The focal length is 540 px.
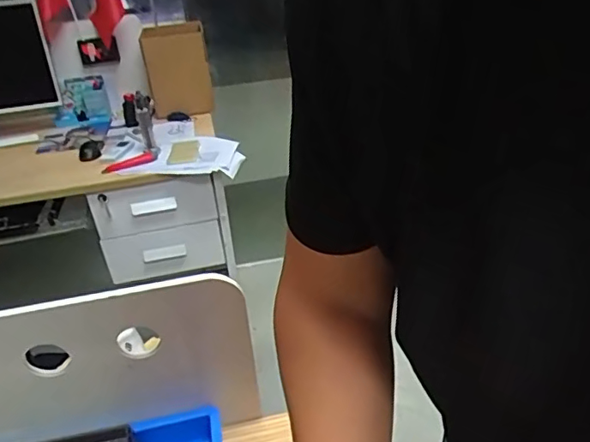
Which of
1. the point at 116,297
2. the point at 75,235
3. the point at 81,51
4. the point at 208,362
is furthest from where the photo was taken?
the point at 81,51

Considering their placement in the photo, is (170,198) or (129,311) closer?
(129,311)

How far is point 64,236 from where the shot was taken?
136.5 centimetres

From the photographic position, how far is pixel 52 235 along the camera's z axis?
4.441ft

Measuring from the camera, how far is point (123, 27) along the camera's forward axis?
5.541 feet

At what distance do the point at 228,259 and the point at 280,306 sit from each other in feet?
3.808

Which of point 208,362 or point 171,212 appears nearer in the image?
point 208,362

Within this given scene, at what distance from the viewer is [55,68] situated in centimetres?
168.1

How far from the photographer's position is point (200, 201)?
144.2cm

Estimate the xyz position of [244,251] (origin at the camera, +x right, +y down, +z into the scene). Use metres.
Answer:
(-0.184, 0.112, 2.000)

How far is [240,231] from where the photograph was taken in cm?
198.9

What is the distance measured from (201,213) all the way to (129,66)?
22.66 inches

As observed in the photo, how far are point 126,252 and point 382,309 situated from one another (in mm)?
1141

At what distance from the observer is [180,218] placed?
1.450 meters

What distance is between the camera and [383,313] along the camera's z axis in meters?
0.421

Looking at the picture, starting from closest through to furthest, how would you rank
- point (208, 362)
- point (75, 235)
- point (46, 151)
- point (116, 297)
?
point (116, 297) → point (208, 362) → point (75, 235) → point (46, 151)

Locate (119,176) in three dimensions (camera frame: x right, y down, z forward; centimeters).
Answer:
(-45.2, -11.4, 140.3)

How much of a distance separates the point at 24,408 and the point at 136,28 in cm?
143.0

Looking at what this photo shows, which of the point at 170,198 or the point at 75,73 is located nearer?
the point at 170,198

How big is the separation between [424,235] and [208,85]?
1.521 metres

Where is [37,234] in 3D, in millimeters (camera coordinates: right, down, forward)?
(-639, 33, 1351)

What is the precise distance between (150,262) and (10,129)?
65.6 cm

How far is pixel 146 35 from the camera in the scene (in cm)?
172.8
